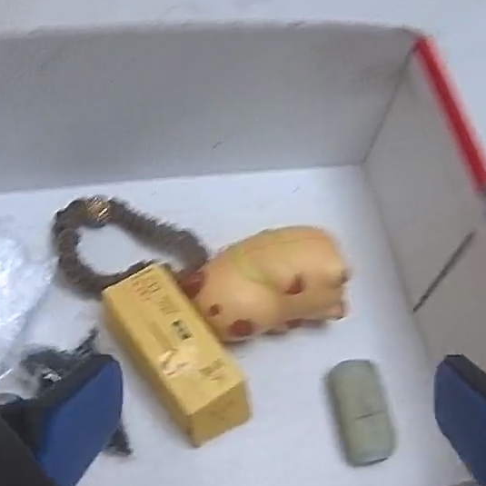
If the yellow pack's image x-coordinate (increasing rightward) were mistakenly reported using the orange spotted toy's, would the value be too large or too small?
too large
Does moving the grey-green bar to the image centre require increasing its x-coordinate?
no
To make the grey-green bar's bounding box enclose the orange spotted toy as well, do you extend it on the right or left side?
left
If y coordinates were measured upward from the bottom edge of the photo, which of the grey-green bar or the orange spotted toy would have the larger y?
the orange spotted toy
